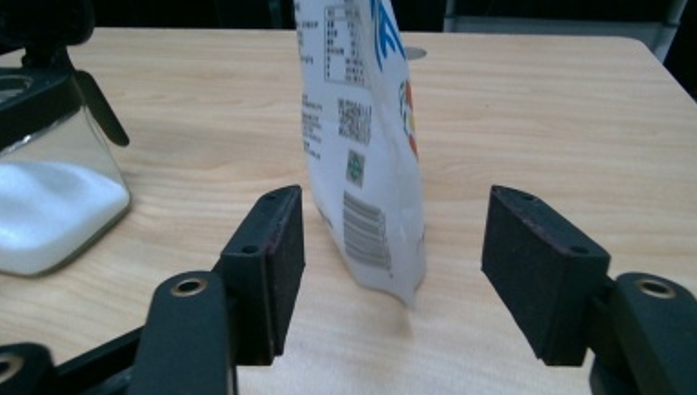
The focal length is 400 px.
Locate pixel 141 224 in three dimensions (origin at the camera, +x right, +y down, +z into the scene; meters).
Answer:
(-0.119, 0.016, 0.231)

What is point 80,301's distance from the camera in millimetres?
187

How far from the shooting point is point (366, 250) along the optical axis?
0.164 m

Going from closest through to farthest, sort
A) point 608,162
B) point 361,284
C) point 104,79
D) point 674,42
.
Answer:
point 361,284, point 608,162, point 104,79, point 674,42

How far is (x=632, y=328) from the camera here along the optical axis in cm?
5.8

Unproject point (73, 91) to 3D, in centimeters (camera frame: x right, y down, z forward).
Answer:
(-13.5, -5.2, 19.8)

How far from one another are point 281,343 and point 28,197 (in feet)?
0.653

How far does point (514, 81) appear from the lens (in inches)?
13.99

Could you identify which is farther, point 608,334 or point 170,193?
point 170,193

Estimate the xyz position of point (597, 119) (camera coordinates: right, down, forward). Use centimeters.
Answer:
(18.6, -5.8, 28.8)

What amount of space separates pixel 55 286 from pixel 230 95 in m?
0.231

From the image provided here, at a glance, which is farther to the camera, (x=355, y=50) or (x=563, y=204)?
(x=563, y=204)

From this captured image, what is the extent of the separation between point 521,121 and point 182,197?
0.245 meters

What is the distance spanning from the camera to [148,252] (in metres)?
0.211

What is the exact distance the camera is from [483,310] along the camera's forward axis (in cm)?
16.4

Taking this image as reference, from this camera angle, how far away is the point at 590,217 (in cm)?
20.4

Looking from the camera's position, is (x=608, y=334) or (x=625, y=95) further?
(x=625, y=95)

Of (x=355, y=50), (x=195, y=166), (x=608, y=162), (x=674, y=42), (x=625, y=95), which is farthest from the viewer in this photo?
(x=674, y=42)

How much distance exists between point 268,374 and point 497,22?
1.643 meters

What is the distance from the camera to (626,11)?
133.1 centimetres

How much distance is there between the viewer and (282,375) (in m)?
0.148

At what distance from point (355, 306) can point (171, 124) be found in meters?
0.249

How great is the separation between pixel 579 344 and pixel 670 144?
0.253 metres
